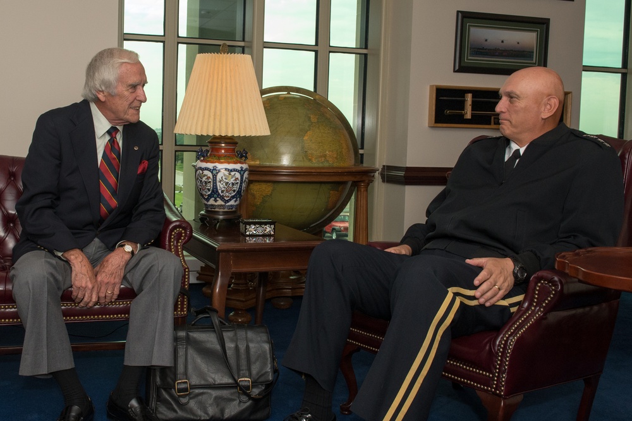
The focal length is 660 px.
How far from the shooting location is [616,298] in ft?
8.12

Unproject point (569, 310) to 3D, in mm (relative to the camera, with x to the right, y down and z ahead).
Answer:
(882, 346, 2289)

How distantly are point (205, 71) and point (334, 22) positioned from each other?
6.63 ft

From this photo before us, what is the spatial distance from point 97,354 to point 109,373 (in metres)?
0.33

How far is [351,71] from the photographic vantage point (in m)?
5.55

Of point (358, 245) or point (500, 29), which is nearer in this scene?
point (358, 245)

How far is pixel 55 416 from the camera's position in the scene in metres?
2.62

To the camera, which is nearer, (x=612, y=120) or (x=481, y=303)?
(x=481, y=303)

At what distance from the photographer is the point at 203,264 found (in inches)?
201

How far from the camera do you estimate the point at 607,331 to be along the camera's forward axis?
2.46 m

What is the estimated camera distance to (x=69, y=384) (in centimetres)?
252

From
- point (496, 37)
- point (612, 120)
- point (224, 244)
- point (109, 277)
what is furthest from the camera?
point (612, 120)

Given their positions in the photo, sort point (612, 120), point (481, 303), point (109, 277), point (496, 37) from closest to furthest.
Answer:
point (481, 303)
point (109, 277)
point (496, 37)
point (612, 120)

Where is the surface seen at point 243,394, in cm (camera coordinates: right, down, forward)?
(-29, 73, 262)

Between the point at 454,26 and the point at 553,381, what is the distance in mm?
3416

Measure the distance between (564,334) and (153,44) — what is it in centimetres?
383

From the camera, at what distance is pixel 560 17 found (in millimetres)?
5266

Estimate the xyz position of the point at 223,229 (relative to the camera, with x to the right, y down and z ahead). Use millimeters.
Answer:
(-515, 107, 3664)

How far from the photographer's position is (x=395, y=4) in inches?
206

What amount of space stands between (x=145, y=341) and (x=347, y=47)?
3587mm

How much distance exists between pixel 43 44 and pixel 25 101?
0.36 m

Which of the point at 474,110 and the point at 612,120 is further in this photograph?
the point at 612,120

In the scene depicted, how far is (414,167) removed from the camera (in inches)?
199
